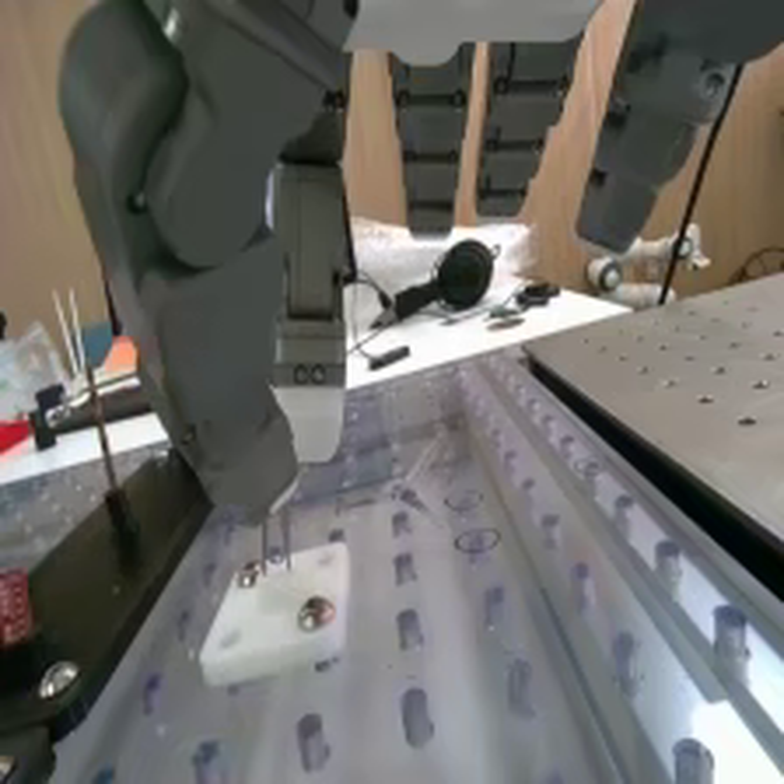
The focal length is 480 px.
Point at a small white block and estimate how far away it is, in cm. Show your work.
Pixel: (257, 631)
Opposite edges: (207, 634), (349, 597)
Span in the image = √((349 − 207)² + (634 − 597)²) = 147 px
Real span ≈ 4.1 cm
Depth = focal length × real span ÷ span in the image = 480 × 4.1 ÷ 147 = 13.4 cm
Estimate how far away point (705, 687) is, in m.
0.097
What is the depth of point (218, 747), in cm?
11.2
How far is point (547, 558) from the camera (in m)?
0.143
